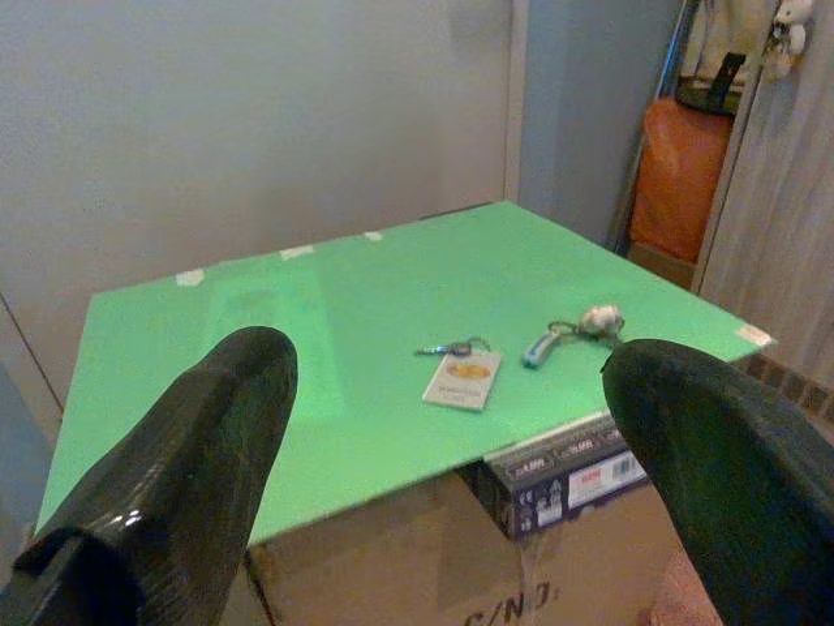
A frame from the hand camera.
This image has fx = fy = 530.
Quick one: is the white card tag under 10cm wide? Yes or no?
Answer: Yes.
